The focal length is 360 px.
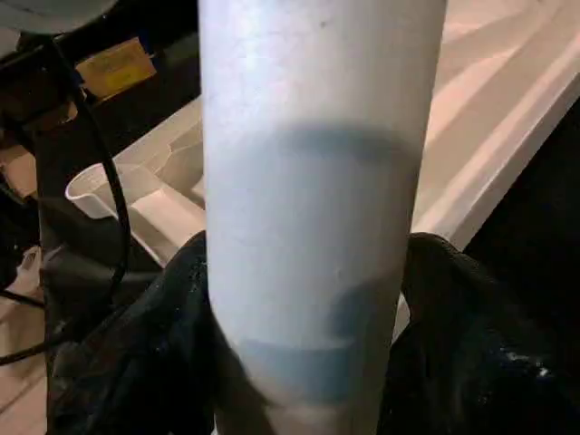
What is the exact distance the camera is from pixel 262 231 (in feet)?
0.206

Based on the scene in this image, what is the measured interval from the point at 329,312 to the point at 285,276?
11mm

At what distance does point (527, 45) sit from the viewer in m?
0.343

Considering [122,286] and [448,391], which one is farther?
[122,286]

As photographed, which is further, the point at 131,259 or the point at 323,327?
the point at 131,259

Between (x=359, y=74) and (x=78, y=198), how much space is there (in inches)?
14.98

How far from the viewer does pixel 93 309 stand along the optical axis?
288mm

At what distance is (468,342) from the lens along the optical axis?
67 millimetres

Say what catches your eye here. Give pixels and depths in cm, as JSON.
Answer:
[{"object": "leg", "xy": [308, 227], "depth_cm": 6.1}]

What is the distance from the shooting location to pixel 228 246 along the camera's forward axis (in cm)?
6.7

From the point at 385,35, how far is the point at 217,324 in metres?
0.061

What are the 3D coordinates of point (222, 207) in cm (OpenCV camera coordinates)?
(-1.2, -0.2, 6.6)

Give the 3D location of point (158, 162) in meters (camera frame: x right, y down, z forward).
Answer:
(-0.124, -0.055, 0.336)

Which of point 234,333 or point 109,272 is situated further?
point 109,272

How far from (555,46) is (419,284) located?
1.215ft

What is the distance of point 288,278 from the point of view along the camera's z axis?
0.210ft

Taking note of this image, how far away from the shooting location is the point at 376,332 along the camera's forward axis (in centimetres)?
7.3

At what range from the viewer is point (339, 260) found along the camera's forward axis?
2.49 inches
